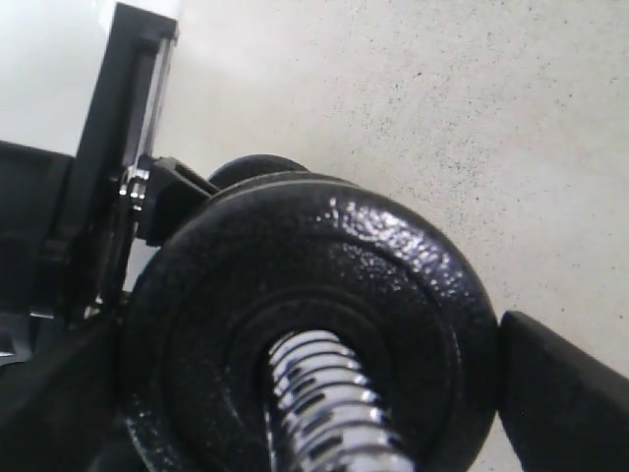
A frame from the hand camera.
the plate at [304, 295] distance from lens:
10.7 cm
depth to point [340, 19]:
33.4 cm
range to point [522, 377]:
11.0 cm
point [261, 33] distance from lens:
45.9 cm
